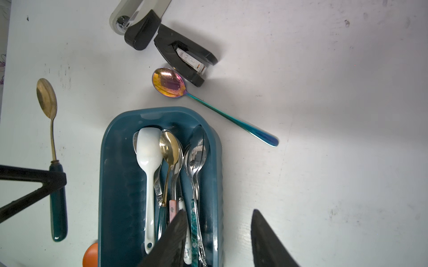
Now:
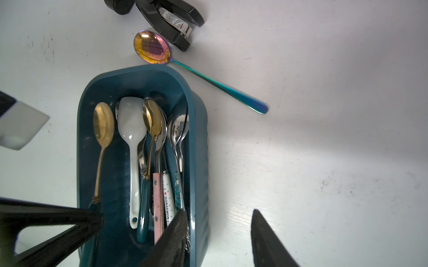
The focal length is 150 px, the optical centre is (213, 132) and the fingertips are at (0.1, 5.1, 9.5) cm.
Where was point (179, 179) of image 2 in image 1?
[195, 207]
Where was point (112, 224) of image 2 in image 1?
[127, 250]
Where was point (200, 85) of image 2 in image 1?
[214, 118]
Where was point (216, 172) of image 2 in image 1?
[230, 200]
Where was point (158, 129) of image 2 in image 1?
[175, 159]
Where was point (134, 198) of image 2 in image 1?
[149, 224]
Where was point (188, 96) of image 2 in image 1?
[204, 129]
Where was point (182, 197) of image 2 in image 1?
[199, 225]
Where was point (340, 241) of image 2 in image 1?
out of view
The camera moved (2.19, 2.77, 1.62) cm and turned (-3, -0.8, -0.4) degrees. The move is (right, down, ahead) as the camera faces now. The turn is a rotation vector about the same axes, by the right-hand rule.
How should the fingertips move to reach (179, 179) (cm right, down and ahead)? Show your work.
Match in image 1: (195, 207)
Lens distortion: small
Corrected for the turn = (195, 207) rotated by (3, 0.8, 0.4) degrees = (197, 197)
Disparity in x = 197 - 179 = 18 px
Pixels from centre = 197 - 213 = -16 px
Depth = (focal length * move right - pixels from centre * move ahead) / disparity = (150 * 2.19 - (-16) * 1.62) / 18 = (328.5 - (-25.92)) / 18 = 354.42 / 18 = 19.7 cm
Right of the camera ~ -4.4 cm
Down from the camera ~ 5.8 cm
Offset = (right, down, depth) - fingertips = (-4.4, 5.8, 19.7) - (0.1, 5.1, 9.5) = (-4.5, 0.7, 10.2) cm
Would closing now pinch that exact spot? no
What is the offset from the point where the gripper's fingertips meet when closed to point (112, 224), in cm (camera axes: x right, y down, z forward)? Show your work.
Match in image 1: (127, 250)
Lens distortion: small
Corrected for the turn = (127, 250) rotated by (3, 0.8, 0.4) degrees = (132, 236)
Disparity in x = 132 - 112 = 20 px
Pixels from centre = 132 - 213 = -81 px
Depth = (focal length * move right - pixels from centre * move ahead) / disparity = (150 * 2.19 - (-81) * 1.62) / 20 = (328.5 - (-131.22)) / 20 = 459.72 / 20 = 23.0 cm
Right of the camera ~ -15.5 cm
Down from the camera ~ 13.2 cm
Offset = (right, down, depth) - fingertips = (-15.5, 13.2, 23.0) - (0.1, 5.1, 9.5) = (-15.6, 8.1, 13.5) cm
Would closing now pinch that exact spot? no
